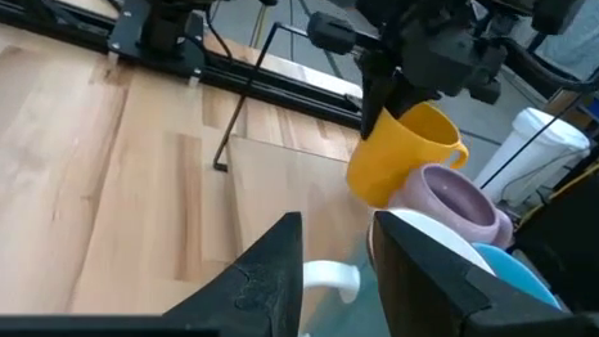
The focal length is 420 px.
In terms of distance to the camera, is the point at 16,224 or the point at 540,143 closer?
the point at 16,224

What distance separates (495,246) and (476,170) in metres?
2.82

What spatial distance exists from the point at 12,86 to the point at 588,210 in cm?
227.4

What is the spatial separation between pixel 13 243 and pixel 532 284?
39.8cm

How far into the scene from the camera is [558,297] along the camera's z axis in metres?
1.92

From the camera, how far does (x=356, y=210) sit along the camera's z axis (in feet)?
1.51

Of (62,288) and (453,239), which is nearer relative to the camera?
(453,239)

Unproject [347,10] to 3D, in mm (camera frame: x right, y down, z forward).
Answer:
(538, -1754, 4551)

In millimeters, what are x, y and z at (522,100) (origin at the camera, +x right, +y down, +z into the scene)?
(2642, -800, 4835)

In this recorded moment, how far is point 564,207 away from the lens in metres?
2.06

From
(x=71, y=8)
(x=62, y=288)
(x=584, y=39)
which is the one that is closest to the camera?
(x=62, y=288)

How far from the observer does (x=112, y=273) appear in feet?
1.09

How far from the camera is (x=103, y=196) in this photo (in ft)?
1.26

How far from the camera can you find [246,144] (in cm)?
46.0

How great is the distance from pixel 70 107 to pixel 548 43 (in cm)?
630.0

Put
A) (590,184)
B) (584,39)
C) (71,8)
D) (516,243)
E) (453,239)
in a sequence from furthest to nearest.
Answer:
(584,39) > (516,243) > (590,184) > (71,8) > (453,239)

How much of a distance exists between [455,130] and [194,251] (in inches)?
10.97

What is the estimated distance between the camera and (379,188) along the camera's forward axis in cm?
42.8

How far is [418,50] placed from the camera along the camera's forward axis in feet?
1.05

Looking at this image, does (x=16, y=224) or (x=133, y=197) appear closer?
(x=16, y=224)

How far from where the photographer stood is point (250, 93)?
62.6 cm

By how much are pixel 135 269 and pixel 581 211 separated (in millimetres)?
2213

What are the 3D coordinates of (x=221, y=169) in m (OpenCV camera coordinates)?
(-0.089, 0.000, 0.480)
